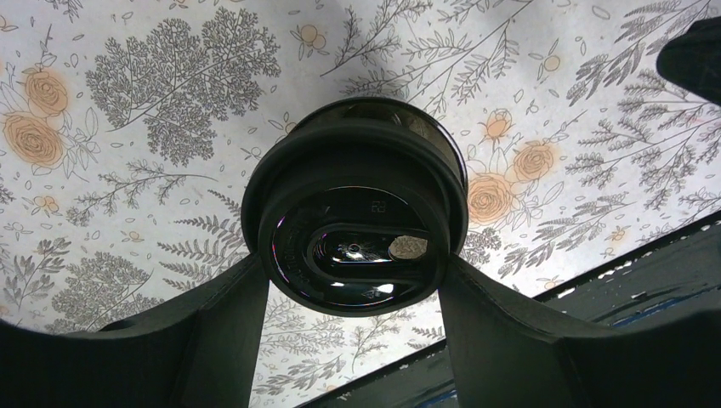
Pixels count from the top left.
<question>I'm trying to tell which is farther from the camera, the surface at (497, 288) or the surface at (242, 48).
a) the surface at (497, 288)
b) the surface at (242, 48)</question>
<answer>b)</answer>
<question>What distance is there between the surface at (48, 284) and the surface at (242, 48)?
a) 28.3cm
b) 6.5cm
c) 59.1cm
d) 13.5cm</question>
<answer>a)</answer>
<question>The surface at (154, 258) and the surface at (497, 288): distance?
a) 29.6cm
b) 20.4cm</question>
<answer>a)</answer>
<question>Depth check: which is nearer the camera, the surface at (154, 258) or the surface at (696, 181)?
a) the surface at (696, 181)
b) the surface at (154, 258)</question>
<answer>a)</answer>
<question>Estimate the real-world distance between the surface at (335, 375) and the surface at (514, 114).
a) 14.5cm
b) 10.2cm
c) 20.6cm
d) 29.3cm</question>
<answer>d)</answer>
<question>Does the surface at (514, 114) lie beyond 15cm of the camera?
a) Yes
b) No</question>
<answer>a)</answer>
